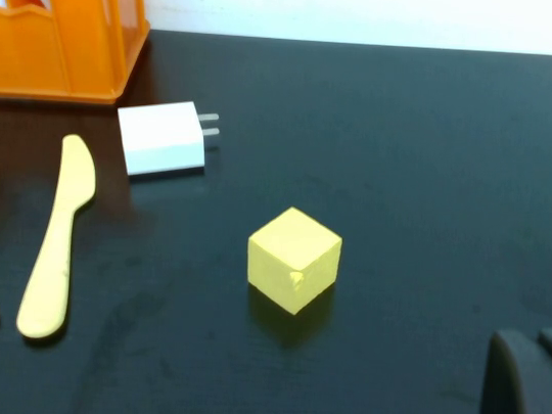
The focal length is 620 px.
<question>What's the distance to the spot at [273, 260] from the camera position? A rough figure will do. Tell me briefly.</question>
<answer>32 cm from the camera.</answer>
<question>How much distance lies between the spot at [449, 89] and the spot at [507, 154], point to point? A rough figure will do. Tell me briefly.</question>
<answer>About 9 cm apart.</answer>
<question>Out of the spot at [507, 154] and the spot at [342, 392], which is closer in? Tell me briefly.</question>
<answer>The spot at [342, 392].</answer>
